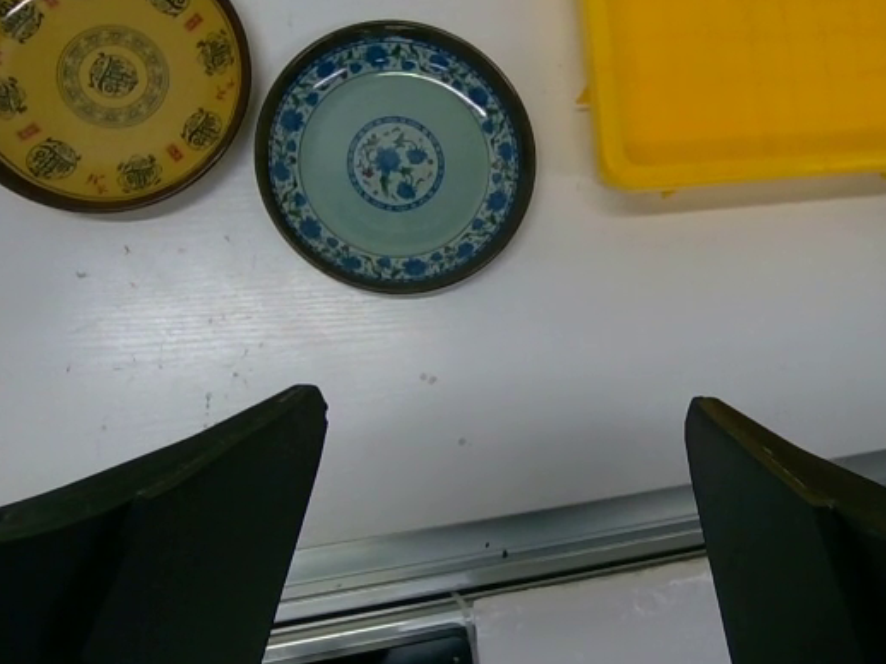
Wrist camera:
How far from the blue-patterned plate at pixel (397,148) is the brown-gold plate at pixel (115,57) in inches?

6.1

Can I get the width of the blue-patterned plate at pixel (397,148) in inches?

5.9

